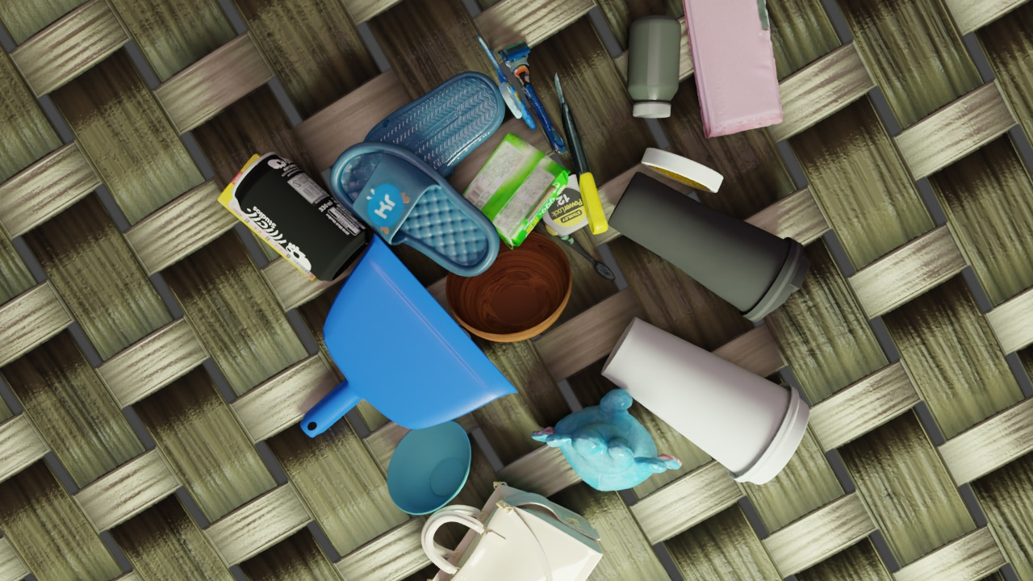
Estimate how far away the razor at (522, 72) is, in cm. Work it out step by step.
Edges: (506, 47), (566, 152)
Physical span parallel to the image plane ~ 14.5 cm
Span in pixels = sqrt((566 - 506)**2 + (152 - 47)**2) = 121 px
Focal length ~ 740 px
Depth = focal length * physical span / span in pixels = 740 * 14.5 / 121 = 88.7 cm
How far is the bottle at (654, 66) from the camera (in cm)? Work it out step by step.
Edges: (655, 15), (652, 118)
Physical span parallel to the image plane ~ 12.0 cm
Span in pixels = sqrt((655 - 652)**2 + (118 - 15)**2) = 103 px
Depth = focal length * physical span / span in pixels = 740 * 12.0 / 103 = 86.2 cm
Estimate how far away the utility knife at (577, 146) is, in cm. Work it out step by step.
Edges: (554, 73), (603, 233)
Physical span parallel to the image plane ~ 19.8 cm
Span in pixels = sqrt((603 - 554)**2 + (233 - 73)**2) = 167 px
Depth = focal length * physical span / span in pixels = 740 * 19.8 / 167 = 87.7 cm
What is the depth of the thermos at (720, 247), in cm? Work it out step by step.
Edges: (619, 200), (798, 289)
Physical span parallel to the image plane ~ 23.4 cm
Span in pixels = sqrt((798 - 619)**2 + (289 - 200)**2) = 200 px
Depth = focal length * physical span / span in pixels = 740 * 23.4 / 200 = 86.6 cm
